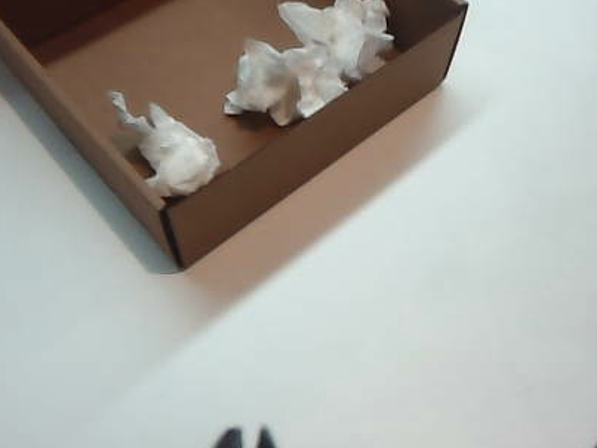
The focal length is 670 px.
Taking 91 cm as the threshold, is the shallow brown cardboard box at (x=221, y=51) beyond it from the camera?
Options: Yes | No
No

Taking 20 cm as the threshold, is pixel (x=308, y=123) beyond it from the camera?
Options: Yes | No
Yes

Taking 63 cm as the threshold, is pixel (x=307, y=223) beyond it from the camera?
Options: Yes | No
No

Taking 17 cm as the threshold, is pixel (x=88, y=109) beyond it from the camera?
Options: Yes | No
Yes

